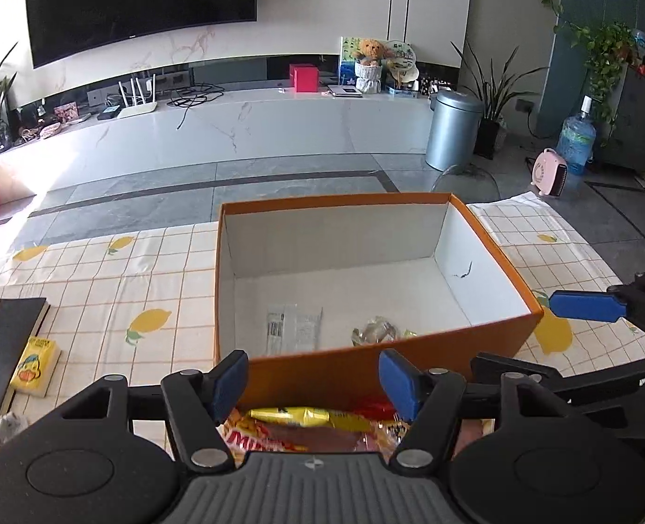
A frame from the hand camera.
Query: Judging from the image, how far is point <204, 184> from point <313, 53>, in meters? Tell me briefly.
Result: The distance of point <204, 184> from point <313, 53> is about 0.88 m.
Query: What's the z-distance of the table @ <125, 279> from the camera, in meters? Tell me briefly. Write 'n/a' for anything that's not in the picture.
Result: In camera coordinates, the table @ <125, 279> has a depth of 0.43 m.
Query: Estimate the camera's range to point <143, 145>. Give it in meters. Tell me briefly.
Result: The z-distance from the camera to point <143, 145> is 1.43 m.
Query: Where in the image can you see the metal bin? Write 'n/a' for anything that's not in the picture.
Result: <452, 130>
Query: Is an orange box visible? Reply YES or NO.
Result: YES
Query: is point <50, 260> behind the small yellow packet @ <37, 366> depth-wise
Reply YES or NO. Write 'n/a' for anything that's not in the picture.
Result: YES
